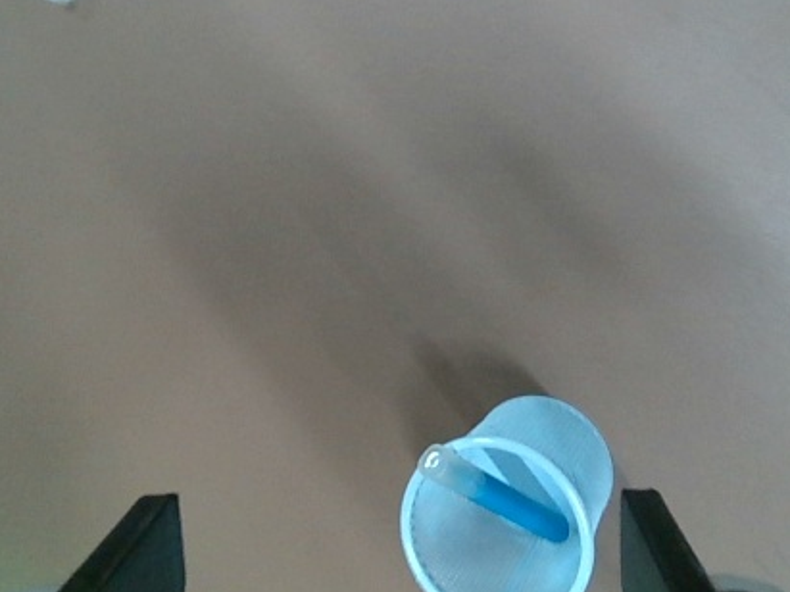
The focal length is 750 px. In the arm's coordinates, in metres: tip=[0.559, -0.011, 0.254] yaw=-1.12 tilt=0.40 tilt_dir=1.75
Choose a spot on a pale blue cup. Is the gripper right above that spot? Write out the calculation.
Pale blue cup: at (510, 541)
Going straight down, the gripper lands at: (606, 333)
Gap right in the image: about -0.048 m
Gap up in the image: about -0.108 m
Image right, in the arm's axes = (cos(yaw), sin(yaw)) = (cos(-1.12), sin(-1.12)) = (0.436, -0.900)
Image up, in the arm's axes = (-sin(yaw), cos(yaw)) = (0.900, 0.436)
Move = gap right * image right + gap up * image up = -0.048 * (0.436, -0.900) + (-0.108) * (0.900, 0.436) = (-0.118, -0.004) m
New position = tip + move = (0.559, -0.011) + (-0.118, -0.004) = (0.441, -0.015) m
Distance to move = sqrt((-0.118)^2 + (-0.004)^2) = 0.118 m
Lined up (within 0.02 m)? 0.118 >= 0.02, so no
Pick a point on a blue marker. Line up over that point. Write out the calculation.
Blue marker: at (498, 494)
Going straight down, the gripper lands at: (606, 333)
Gap right in the image: about -0.040 m
Gap up in the image: about -0.069 m
Image right, in the arm's axes = (cos(yaw), sin(yaw)) = (cos(-1.12), sin(-1.12)) = (0.436, -0.900)
Image up, in the arm's axes = (-sin(yaw), cos(yaw)) = (0.900, 0.436)
Move = gap right * image right + gap up * image up = -0.040 * (0.436, -0.900) + (-0.069) * (0.900, 0.436) = (-0.080, 0.006) m
New position = tip + move = (0.559, -0.011) + (-0.080, 0.006) = (0.479, -0.005) m
Distance to move = sqrt((-0.080)^2 + 0.006^2) = 0.080 m
Lined up to begin with (within 0.02 m)? 0.080 >= 0.02, so no
